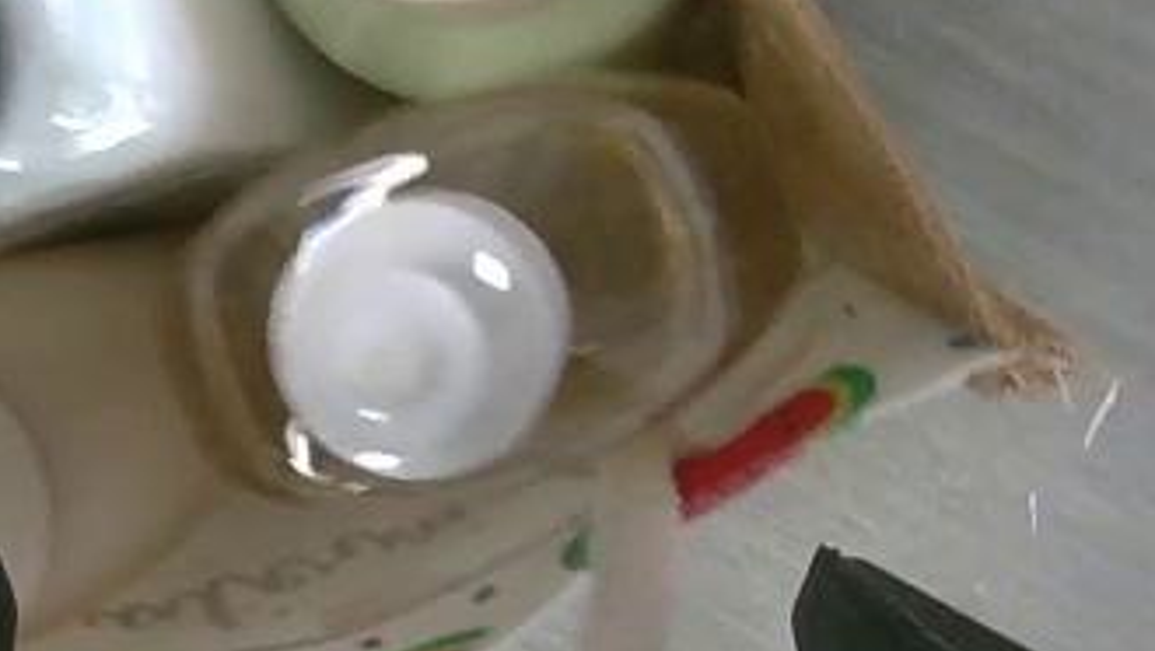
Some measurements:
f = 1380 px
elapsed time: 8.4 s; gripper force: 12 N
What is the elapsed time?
8.4 s
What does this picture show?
A close-up from above of a clear bottle with a round white cap, packed with other containers in a fabric-like holder with a printed watermelon-slice-like design, on a pale grey surface.
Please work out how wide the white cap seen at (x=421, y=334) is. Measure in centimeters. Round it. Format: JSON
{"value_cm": 3}
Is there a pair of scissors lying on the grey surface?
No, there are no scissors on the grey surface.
